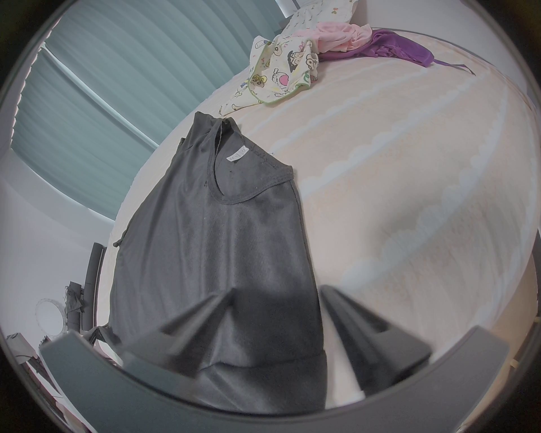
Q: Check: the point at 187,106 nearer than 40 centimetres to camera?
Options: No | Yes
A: No
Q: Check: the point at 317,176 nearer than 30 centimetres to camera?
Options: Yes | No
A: Yes
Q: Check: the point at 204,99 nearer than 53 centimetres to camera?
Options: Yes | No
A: No
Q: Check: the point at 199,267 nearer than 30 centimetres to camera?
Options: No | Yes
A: Yes
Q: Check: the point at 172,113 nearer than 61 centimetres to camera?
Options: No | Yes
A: No
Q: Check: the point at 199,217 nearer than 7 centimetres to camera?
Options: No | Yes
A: No
